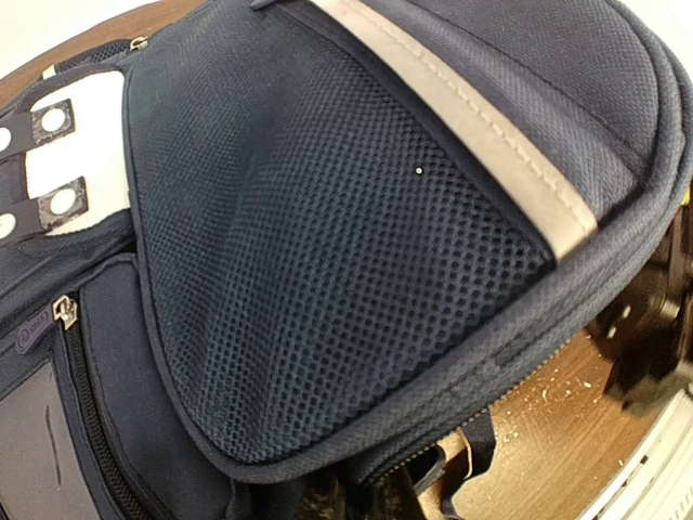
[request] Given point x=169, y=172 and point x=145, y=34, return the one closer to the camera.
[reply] Of point x=169, y=172 and point x=145, y=34, the lower depth value goes to point x=169, y=172.
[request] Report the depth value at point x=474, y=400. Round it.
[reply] Point x=474, y=400 sits 0.07 m from the camera.
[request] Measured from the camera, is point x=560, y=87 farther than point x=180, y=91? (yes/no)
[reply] no
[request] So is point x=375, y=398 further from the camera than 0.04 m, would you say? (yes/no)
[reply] yes
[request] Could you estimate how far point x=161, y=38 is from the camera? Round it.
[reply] The z-distance from the camera to point x=161, y=38 is 0.18 m.
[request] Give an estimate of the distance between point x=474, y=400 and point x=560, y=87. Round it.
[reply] Point x=474, y=400 and point x=560, y=87 are 0.07 m apart.
